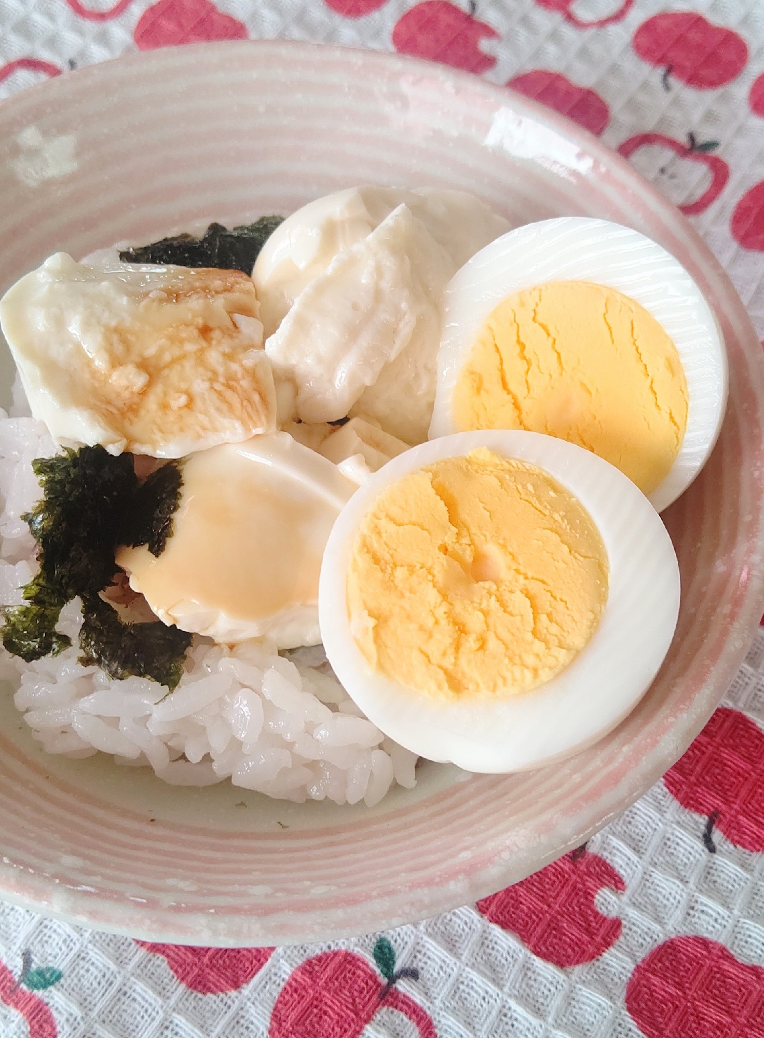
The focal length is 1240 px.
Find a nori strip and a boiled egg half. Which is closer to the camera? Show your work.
Nori strip: at (208, 247), depth ≈ 20.1 cm
Boiled egg half: at (496, 598), depth ≈ 15.6 cm
Compare the depths: 15.6 < 20.1
Closer: boiled egg half
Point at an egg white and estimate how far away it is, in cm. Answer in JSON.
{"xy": [571, 688], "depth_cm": 15.3}
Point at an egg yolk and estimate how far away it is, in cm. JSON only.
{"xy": [475, 577], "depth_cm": 15.9}
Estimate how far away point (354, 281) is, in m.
0.174
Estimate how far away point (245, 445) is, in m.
0.172
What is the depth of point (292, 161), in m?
0.207
